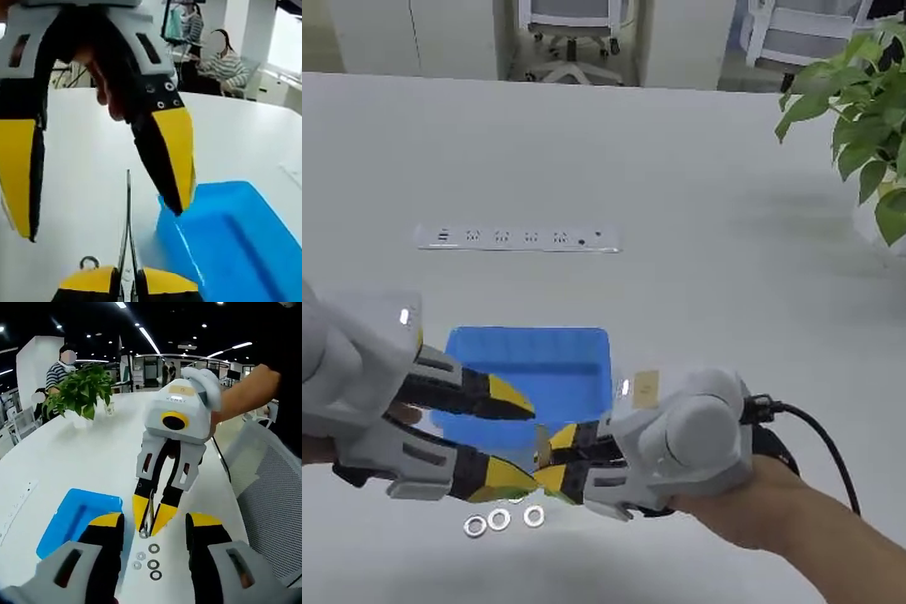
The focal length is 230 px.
Q1. The point at x=191, y=160 or the point at x=289, y=51: which one is nearer the camera?
A1. point at x=191, y=160

Q2. Tell me if the point at x=146, y=89 is beyond 0.2 m from the camera.
A2. No

Q3. how far is the point at x=182, y=38 from the point at x=146, y=89 in real life
Report lengths in metres. Leave out the unit.
A3. 1.85

Q4. Depth comparison between the point at x=289, y=42 and the point at x=182, y=38: which is farther?
A4. point at x=289, y=42

Q5. Find the depth of the point at x=228, y=76. Report lengths in metres. Leave out the unit.
A5. 2.15

